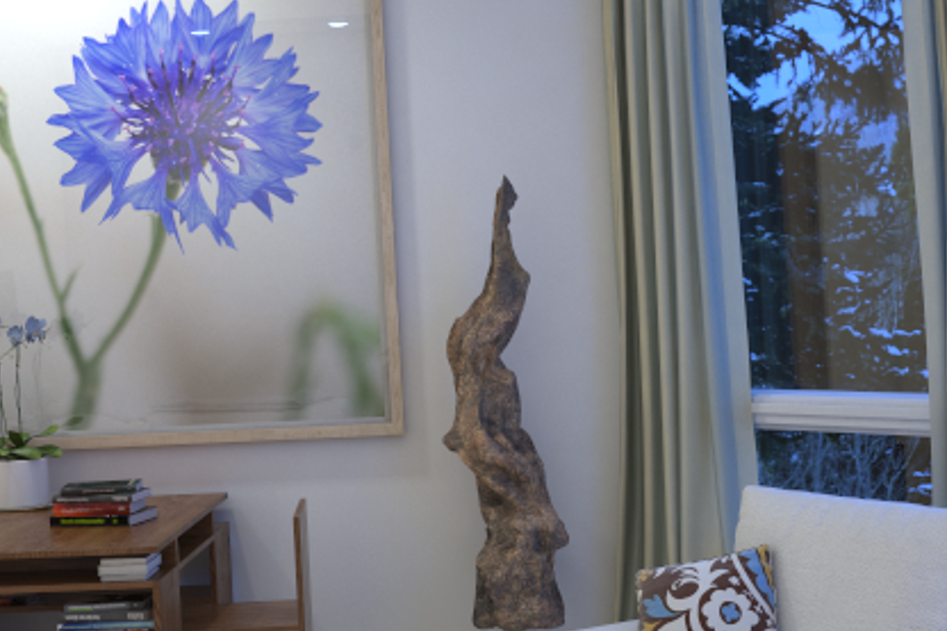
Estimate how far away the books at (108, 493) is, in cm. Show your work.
Edge pixels: (53, 499), (151, 492)
Actual size ≈ 23.5 cm
Apparent size = √((151 - 53)² + (499 - 492)²) = 98 px
Focal length ≈ 2020 px
Distance from the camera = focal length · actual size / apparent size = 2020 · 23.5 / 98 = 484.4 cm
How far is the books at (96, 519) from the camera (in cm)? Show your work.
Edge pixels: (51, 515), (156, 518)
Actual size ≈ 25.3 cm
Apparent size = √((156 - 51)² + (518 - 515)²) = 105 px
Distance from the camera = focal length · actual size / apparent size = 2020 · 25.3 / 105 = 486.7 cm
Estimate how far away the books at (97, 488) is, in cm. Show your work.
Edge pixels: (58, 492), (145, 488)
Actual size ≈ 21.0 cm
Apparent size = √((145 - 58)² + (492 - 488)²) = 87 px
Distance from the camera = focal length · actual size / apparent size = 2020 · 21.0 / 87 = 487.6 cm
